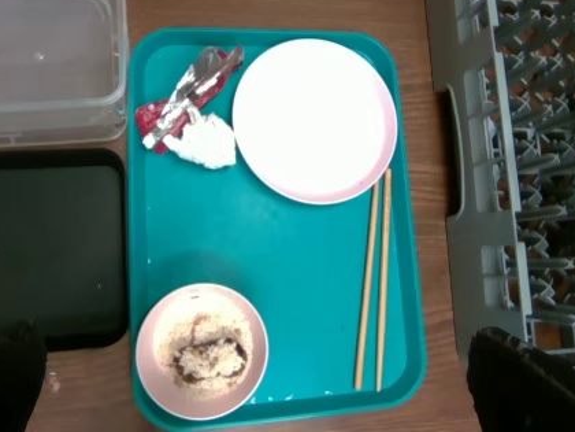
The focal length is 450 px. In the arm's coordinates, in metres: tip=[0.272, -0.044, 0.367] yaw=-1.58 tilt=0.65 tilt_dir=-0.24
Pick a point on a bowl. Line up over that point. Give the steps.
Bowl: at (195, 296)
Going straight down, the gripper lands at: (194, 284)
Offset right in the image ≈ 0.001 m
Offset up in the image ≈ -0.013 m
Image right, in the arm's axes = (cos(yaw), sin(yaw)) = (cos(-1.58), sin(-1.58)) = (-0.009, -1.000)
Image up, in the arm's axes = (-sin(yaw), cos(yaw)) = (1.000, -0.009)
Move = offset right × image right + offset up × image up = 0.001 × (-0.009, -1.000) + (-0.013) × (1.000, -0.009) = (-0.013, -0.001) m
Goal = tip + move = (0.272, -0.044) + (-0.013, -0.001) = (0.259, -0.045) m
Distance to move = √((-0.013)² + (-0.001)²) = 0.013 m
Lined up before the move (within 0.02 m)? 0.013 < 0.02, so yes
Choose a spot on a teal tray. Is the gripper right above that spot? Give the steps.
Teal tray: at (219, 232)
Going straight down, the gripper lands at: (194, 284)
Offset right in the image ≈ 0.026 m
Offset up in the image ≈ 0.052 m
Image right, in the arm's axes = (cos(yaw), sin(yaw)) = (cos(-1.58), sin(-1.58)) = (-0.009, -1.000)
Image up, in the arm's axes = (-sin(yaw), cos(yaw)) = (1.000, -0.009)
Move = offset right × image right + offset up × image up = 0.026 × (-0.009, -1.000) + 0.052 × (1.000, -0.009) = (0.052, -0.026) m
Goal = tip + move = (0.272, -0.044) + (0.052, -0.026) = (0.324, -0.070) m
Distance to move = √(0.052² + (-0.026)²) = 0.058 m
Lined up (within 0.02 m)? 0.058 ≥ 0.02, so no
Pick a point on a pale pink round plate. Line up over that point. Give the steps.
Pale pink round plate: at (314, 102)
Going straight down, the gripper lands at: (194, 284)
Offset right in the image ≈ 0.127 m
Offset up in the image ≈ 0.200 m
Image right, in the arm's axes = (cos(yaw), sin(yaw)) = (cos(-1.58), sin(-1.58)) = (-0.009, -1.000)
Image up, in the arm's axes = (-sin(yaw), cos(yaw)) = (1.000, -0.009)
Move = offset right × image right + offset up × image up = 0.127 × (-0.009, -1.000) + 0.200 × (1.000, -0.009) = (0.199, -0.129) m
Goal = tip + move = (0.272, -0.044) + (0.199, -0.129) = (0.471, -0.173) m
Distance to move = √(0.199² + (-0.129)²) = 0.237 m
Lined up before the move (within 0.02 m)? 0.237 ≥ 0.02, so no
